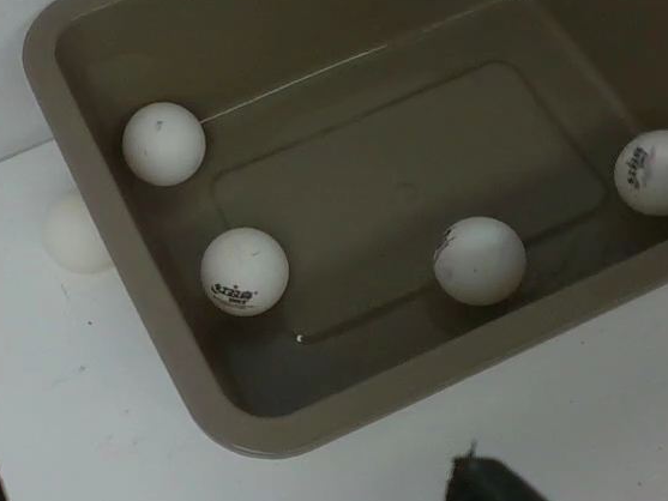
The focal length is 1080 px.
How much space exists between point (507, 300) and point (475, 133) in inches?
3.65

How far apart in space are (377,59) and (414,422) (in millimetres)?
198

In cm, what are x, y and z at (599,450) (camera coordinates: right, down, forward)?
(11.4, 8.7, 48.8)

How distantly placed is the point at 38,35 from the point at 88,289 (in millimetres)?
123

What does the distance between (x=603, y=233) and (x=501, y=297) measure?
7.2cm

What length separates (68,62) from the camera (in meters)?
0.467

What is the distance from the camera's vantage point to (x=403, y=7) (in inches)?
22.35

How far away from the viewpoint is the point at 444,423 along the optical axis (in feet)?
1.599

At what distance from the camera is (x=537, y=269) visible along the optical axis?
525mm

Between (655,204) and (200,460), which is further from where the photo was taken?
(655,204)

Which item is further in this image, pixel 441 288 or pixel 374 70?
pixel 374 70

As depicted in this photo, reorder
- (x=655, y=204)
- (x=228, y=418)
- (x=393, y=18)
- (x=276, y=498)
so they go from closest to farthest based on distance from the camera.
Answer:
1. (x=228, y=418)
2. (x=276, y=498)
3. (x=655, y=204)
4. (x=393, y=18)

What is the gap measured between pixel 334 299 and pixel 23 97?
0.178 meters

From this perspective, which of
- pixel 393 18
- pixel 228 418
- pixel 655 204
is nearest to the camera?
pixel 228 418

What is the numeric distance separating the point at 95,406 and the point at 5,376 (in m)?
0.045

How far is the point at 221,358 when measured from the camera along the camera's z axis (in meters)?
0.490

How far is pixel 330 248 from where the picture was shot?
522 mm

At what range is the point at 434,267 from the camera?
505mm

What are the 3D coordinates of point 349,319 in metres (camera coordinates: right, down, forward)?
(0.007, 0.032, 0.505)

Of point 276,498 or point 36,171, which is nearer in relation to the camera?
point 276,498

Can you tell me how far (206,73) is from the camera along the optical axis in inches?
20.77

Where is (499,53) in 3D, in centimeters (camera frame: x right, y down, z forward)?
(8.5, -10.3, 58.2)

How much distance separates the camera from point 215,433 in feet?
1.261
